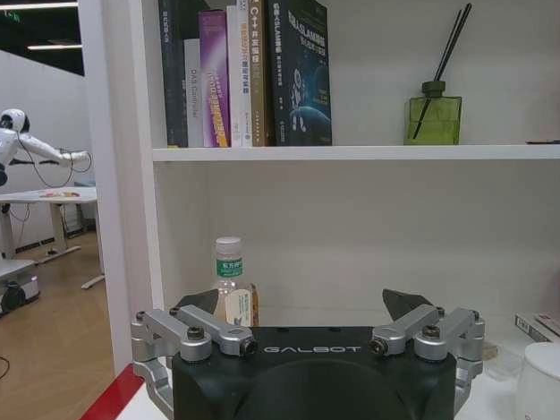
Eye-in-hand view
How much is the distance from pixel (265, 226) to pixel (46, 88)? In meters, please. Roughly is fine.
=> The distance is about 4.91 m.
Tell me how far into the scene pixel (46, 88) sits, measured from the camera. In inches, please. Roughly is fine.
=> Somewhere near 174 in.
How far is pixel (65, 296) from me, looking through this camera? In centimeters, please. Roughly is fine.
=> 279 cm from the camera.
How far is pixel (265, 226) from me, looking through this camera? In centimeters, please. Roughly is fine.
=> I'd estimate 75 cm.
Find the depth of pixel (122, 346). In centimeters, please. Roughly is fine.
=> It's roughly 84 cm from the lens.
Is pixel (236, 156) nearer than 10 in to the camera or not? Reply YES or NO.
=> NO
